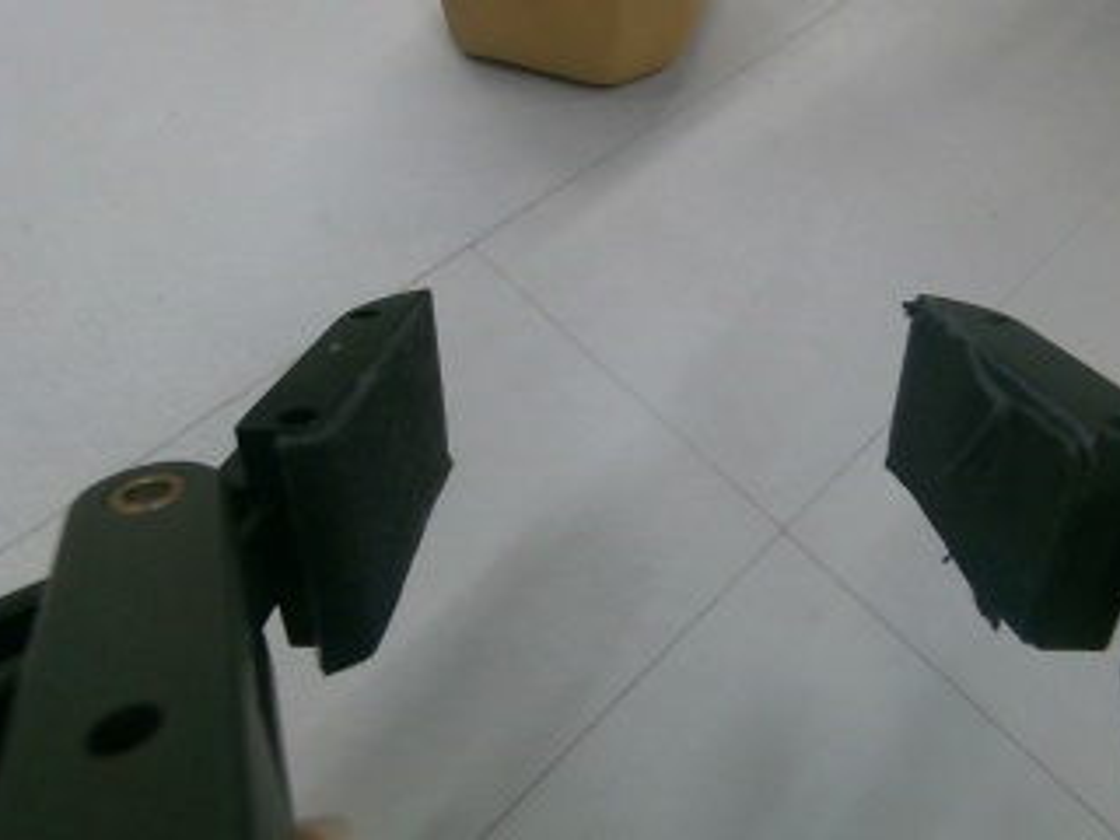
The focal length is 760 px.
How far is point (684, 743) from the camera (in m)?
0.124
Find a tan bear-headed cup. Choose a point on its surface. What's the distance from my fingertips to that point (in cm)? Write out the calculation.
Where the fingertips would meet: at (653, 387), depth ≈ 10.8 cm
Tan bear-headed cup: at (596, 43), depth ≈ 18.3 cm
Forward = object depth − fingertip depth = 18.3 − 10.8 = 7.5 cm
Right of the fingertips ≈ -1.0 cm
Down from the fingertips ≈ -8.6 cm
Total distance = √(forward² + right² + down²) = √(7.5² + (-1.0)² + (-8.6)²) = 11.5 cm
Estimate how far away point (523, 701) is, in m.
0.125
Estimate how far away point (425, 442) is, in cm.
10.4
